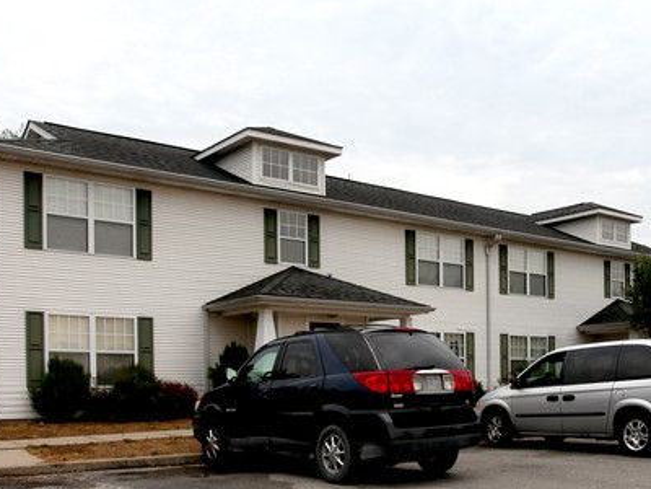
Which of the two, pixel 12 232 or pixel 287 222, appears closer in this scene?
pixel 12 232

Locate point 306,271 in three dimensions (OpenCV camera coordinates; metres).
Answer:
(-0.52, 0.74, 22.35)

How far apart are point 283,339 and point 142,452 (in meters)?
3.26

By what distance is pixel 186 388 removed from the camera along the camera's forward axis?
18.9m

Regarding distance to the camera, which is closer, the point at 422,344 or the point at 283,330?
the point at 422,344

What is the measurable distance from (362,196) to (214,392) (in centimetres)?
1496

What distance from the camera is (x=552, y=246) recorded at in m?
30.4

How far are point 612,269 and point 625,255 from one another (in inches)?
30.8

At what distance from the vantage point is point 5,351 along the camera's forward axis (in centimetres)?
1699

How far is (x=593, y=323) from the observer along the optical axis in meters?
31.1

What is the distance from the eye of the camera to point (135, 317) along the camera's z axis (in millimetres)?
19065

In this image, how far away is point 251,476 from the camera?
34.2ft

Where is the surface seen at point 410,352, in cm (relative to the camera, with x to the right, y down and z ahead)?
(103, 131, 983)

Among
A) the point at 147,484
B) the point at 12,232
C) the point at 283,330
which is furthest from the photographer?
the point at 283,330

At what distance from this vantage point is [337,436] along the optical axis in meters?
9.63

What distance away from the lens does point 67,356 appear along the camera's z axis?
17.8m

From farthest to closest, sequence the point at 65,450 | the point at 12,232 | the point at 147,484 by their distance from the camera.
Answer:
the point at 12,232 → the point at 65,450 → the point at 147,484

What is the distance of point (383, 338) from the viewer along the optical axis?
9.86 m

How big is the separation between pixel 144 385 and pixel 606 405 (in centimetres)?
965

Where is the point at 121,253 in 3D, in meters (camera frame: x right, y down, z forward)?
(-4.85, 0.21, 19.06)

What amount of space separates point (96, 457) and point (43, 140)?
9.38 m

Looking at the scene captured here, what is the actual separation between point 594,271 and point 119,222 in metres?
20.7
